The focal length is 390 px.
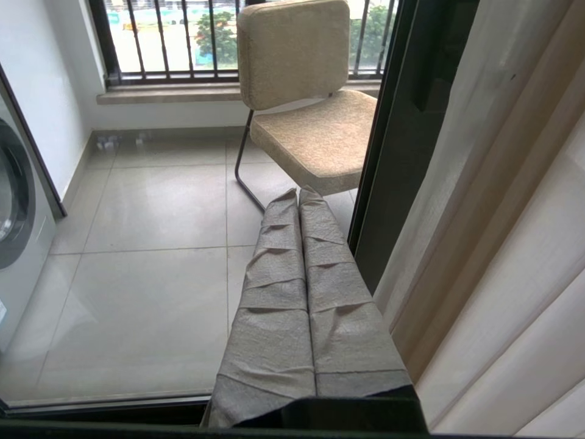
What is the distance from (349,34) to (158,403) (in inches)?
62.29

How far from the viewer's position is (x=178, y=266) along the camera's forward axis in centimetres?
150.5

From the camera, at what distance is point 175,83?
2034 mm

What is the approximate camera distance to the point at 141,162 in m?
1.97

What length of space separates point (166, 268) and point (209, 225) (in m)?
0.28

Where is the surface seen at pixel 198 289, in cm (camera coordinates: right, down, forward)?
(-34.7, 25.7, 143.4)

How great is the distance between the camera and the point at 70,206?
5.595ft

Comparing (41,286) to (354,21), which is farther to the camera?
(354,21)

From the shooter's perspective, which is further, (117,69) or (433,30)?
(117,69)

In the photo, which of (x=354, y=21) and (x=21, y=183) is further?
(x=354, y=21)

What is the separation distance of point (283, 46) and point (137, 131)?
99.1 centimetres

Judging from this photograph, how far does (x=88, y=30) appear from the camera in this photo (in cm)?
173.6

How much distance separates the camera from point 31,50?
144.2cm

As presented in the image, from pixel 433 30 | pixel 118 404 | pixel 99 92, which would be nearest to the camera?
pixel 433 30

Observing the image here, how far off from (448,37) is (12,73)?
146.9 centimetres

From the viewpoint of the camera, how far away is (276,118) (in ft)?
5.38

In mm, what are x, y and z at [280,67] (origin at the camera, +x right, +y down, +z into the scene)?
(-49, -615, 1597)

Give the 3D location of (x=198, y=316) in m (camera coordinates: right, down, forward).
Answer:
(-0.327, 0.335, 1.352)

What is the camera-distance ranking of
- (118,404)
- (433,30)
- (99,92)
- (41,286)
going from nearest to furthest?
(433,30) → (118,404) → (41,286) → (99,92)

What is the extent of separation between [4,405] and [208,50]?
171.7 cm

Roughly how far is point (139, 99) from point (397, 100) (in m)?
1.80

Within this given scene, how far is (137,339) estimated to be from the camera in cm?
126.9

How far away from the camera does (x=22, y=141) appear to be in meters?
1.30
